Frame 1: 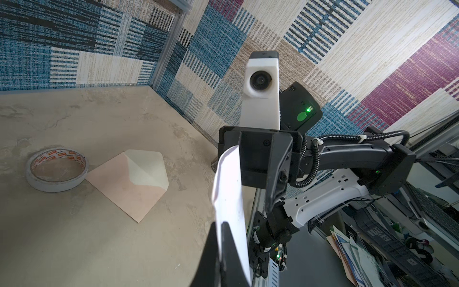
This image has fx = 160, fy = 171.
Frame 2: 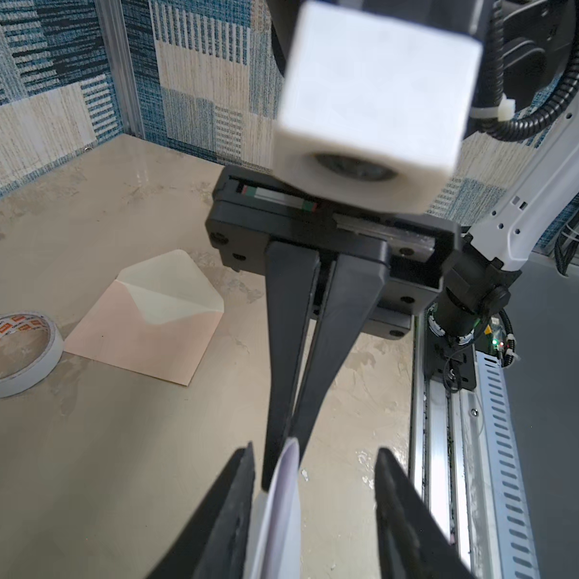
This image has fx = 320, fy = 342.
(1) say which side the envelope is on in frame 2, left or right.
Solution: left
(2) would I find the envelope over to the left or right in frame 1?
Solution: left
